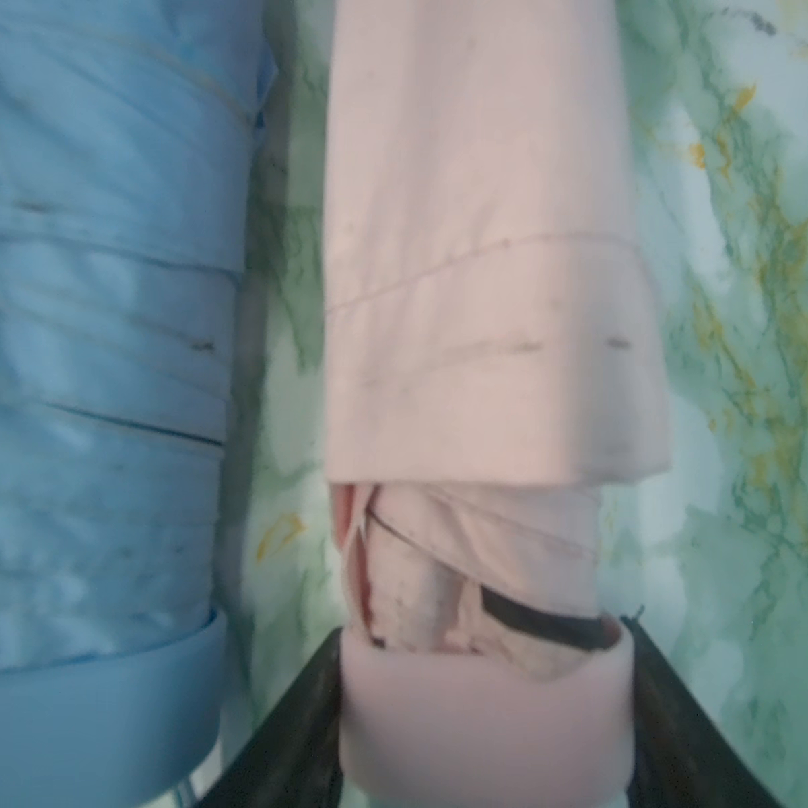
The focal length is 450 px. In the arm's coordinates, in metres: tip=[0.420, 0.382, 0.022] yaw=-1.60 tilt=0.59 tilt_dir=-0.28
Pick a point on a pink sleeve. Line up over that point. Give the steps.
Pink sleeve: at (493, 281)
Going straight down, the gripper lands at: (468, 652)
Error right in the image ≈ -0.003 m
Error up in the image ≈ 0.064 m
Image right, in the arm's axes = (cos(yaw), sin(yaw)) = (cos(-1.60), sin(-1.60)) = (-0.029, -1.000)
Image up, in the arm's axes = (-sin(yaw), cos(yaw)) = (1.000, -0.029)
Move = error right × image right + error up × image up = -0.003 × (-0.029, -1.000) + 0.064 × (1.000, -0.029) = (0.064, 0.001) m
Target = tip + move = (0.420, 0.382) + (0.064, 0.001) = (0.484, 0.383) m
Distance to move = √(0.064² + 0.001²) = 0.064 m
Lined up before the move (within 0.02 m)? 0.064 ≥ 0.02, so no
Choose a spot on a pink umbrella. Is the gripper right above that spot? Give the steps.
Pink umbrella: at (493, 558)
Going straight down, the gripper lands at: (468, 652)
Error right in the image ≈ -0.002 m
Error up in the image ≈ 0.025 m
Image right, in the arm's axes = (cos(yaw), sin(yaw)) = (cos(-1.60), sin(-1.60)) = (-0.029, -1.000)
Image up, in the arm's axes = (-sin(yaw), cos(yaw)) = (1.000, -0.029)
Move = error right × image right + error up × image up = -0.002 × (-0.029, -1.000) + 0.025 × (1.000, -0.029) = (0.025, 0.001) m
Target = tip + move = (0.420, 0.382) + (0.025, 0.001) = (0.445, 0.383) m
Distance to move = √(0.025² + 0.001²) = 0.025 m
Lined up (within 0.02 m)? 0.025 ≥ 0.02, so no
